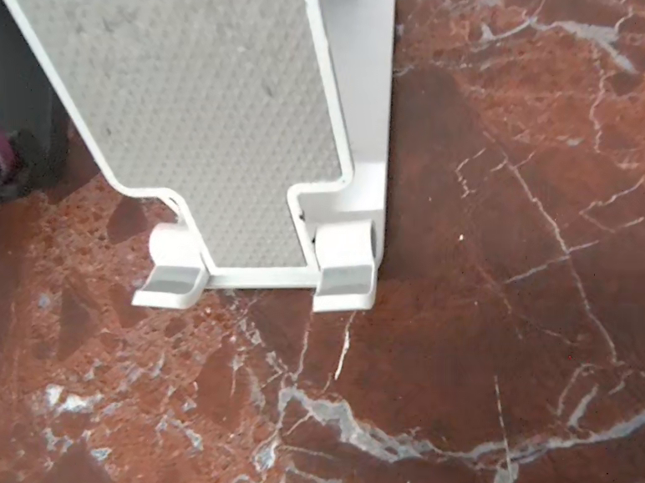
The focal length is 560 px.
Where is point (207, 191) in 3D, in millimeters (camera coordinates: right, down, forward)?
(-28, -11, 152)

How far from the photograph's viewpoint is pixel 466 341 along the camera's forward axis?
15.7cm

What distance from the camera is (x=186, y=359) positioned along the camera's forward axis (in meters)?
0.181

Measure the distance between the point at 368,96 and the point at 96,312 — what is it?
0.110 m

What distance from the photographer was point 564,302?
6.02 inches

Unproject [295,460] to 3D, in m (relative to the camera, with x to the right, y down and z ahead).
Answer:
(-0.007, 0.059, 0.161)

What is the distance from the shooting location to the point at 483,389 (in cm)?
15.2

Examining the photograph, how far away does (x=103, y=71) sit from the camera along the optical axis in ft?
0.444

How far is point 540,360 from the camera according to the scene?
0.149 meters

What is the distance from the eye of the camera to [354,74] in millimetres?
189

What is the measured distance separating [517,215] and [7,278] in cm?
17.1

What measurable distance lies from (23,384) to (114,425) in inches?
1.40

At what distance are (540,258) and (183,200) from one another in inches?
3.97

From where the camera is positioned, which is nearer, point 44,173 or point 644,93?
point 644,93

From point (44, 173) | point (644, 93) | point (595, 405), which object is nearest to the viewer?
point (595, 405)

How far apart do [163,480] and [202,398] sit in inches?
0.94

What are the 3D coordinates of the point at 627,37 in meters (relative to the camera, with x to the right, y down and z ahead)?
(0.100, -0.062, 0.174)

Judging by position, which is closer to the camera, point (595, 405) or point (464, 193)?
point (595, 405)

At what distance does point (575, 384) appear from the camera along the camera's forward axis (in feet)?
0.474

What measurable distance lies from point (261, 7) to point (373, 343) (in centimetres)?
9.0

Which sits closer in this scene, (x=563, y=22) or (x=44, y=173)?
(x=563, y=22)

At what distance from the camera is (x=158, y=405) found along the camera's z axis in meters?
0.179

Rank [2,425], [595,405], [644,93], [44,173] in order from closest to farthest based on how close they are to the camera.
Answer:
[595,405]
[644,93]
[2,425]
[44,173]
